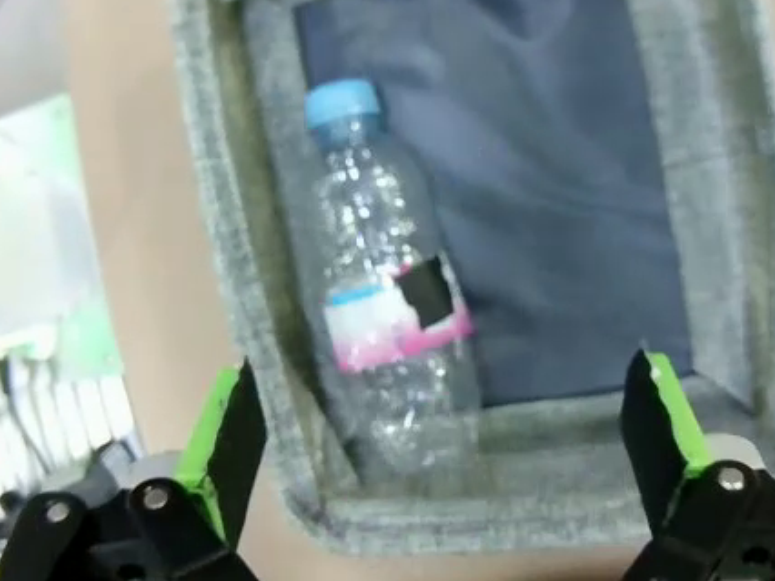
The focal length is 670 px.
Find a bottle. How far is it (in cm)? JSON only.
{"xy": [393, 305], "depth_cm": 26.5}
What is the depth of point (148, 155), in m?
0.355
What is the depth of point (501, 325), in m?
0.304
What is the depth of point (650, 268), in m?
0.287
